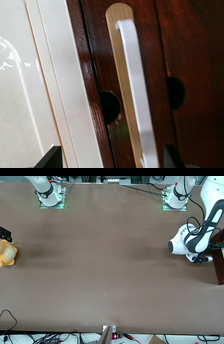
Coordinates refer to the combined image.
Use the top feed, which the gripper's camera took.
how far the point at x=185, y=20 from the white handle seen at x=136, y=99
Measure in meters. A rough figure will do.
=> ~0.11 meters
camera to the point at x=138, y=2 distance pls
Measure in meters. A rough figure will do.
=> ~0.18 meters
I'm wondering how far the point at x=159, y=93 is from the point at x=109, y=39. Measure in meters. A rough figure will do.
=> ~0.09 meters
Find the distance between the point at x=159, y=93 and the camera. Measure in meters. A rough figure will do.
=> ~0.20 meters
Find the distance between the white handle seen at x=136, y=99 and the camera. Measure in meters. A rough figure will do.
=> ~0.17 meters
